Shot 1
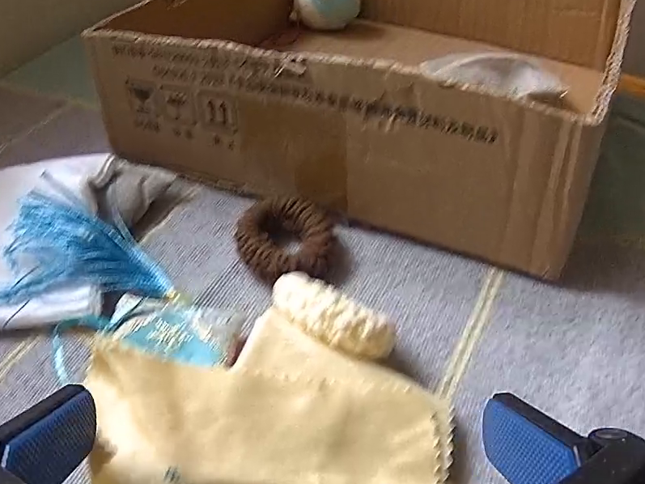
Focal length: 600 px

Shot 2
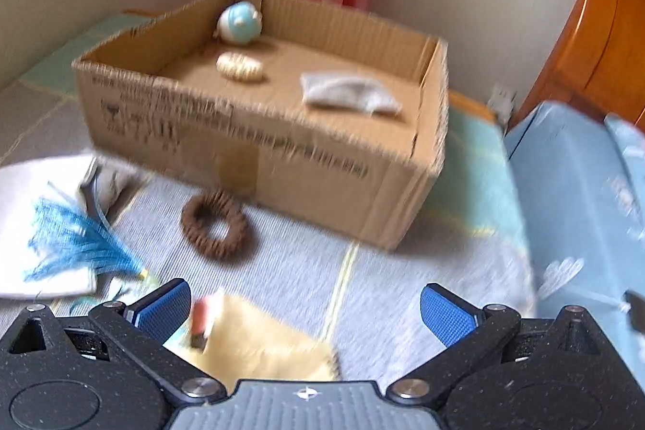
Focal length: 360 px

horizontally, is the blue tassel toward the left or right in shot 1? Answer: Left
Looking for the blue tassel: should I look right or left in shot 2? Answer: Left
